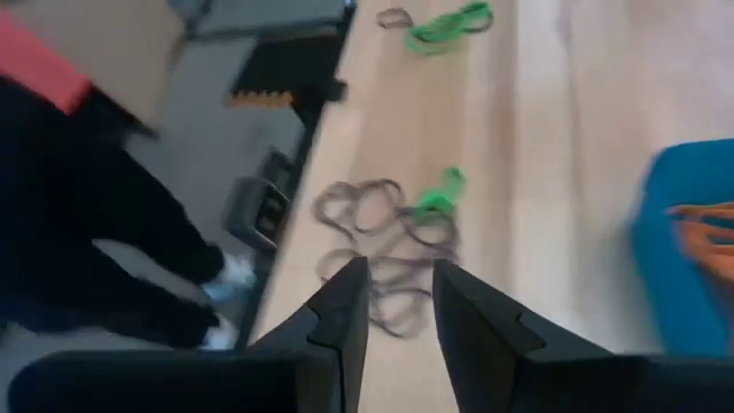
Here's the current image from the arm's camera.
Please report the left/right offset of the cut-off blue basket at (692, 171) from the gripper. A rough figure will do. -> 18 centimetres right
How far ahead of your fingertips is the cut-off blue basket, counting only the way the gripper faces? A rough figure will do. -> 11 centimetres
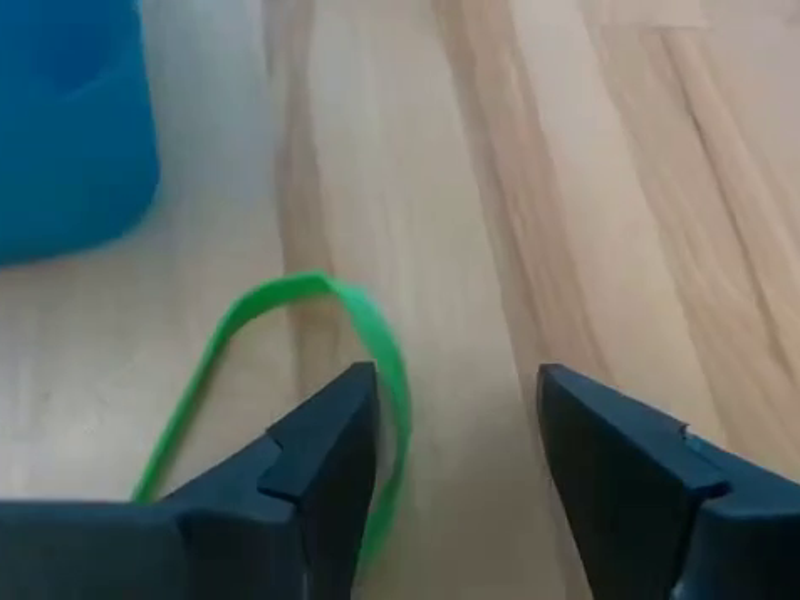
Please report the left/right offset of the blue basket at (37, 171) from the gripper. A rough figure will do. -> 7 centimetres left
